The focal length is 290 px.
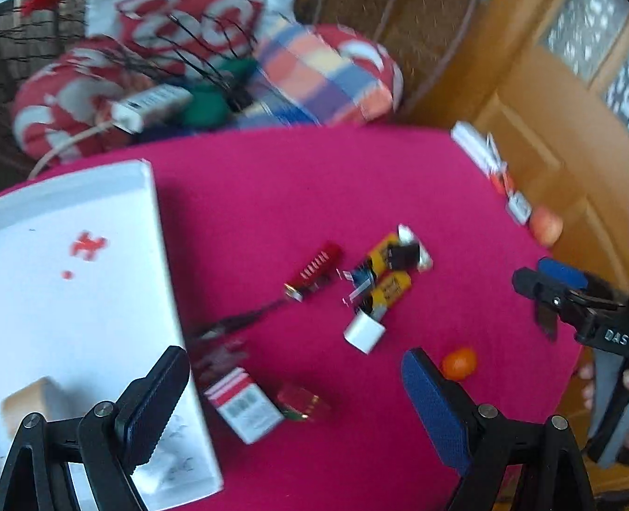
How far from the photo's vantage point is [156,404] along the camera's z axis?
7.1 centimetres

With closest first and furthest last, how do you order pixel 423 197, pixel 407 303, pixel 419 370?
pixel 419 370 → pixel 407 303 → pixel 423 197

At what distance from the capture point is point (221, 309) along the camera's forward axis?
238mm

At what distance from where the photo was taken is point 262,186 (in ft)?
1.087

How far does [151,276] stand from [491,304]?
43.0cm

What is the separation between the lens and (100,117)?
281 mm

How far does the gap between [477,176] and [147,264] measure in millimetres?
633

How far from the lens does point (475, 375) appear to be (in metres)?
0.289

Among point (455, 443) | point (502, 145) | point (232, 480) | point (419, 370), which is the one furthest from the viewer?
point (502, 145)

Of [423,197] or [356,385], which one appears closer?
[356,385]

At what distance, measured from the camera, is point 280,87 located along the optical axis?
1.689 ft

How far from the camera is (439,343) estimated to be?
295 millimetres

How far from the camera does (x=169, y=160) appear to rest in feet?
1.015

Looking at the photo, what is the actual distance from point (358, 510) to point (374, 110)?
555mm

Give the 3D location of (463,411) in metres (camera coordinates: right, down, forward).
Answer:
(0.046, 0.045, 0.068)

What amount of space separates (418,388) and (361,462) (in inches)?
6.79

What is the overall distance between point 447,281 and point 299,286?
21.0cm

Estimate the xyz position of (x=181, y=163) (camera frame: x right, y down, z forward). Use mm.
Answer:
(-159, -116, 314)

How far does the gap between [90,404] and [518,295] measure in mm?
580

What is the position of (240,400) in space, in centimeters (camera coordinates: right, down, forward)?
(-5.0, 10.0, 17.7)

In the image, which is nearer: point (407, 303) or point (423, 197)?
point (407, 303)

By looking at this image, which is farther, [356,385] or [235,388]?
[356,385]

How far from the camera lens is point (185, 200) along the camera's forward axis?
0.287 m
